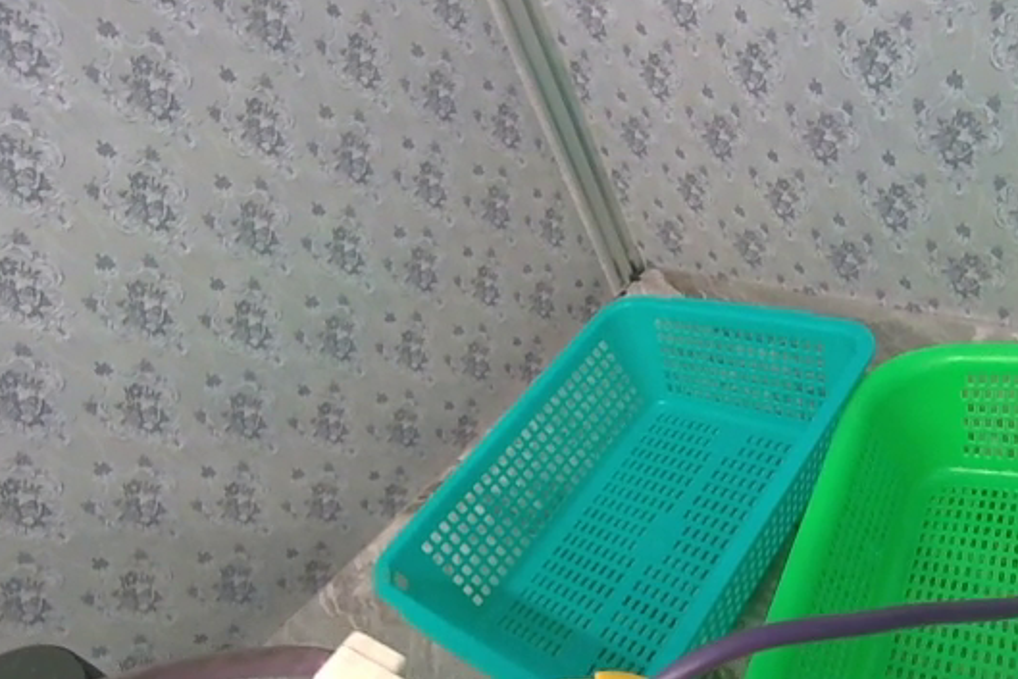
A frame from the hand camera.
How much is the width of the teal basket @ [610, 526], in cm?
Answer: 36 cm.
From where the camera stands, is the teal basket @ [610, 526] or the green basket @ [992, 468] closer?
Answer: The green basket.
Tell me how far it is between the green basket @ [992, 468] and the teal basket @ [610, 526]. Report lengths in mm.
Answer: 297 mm.
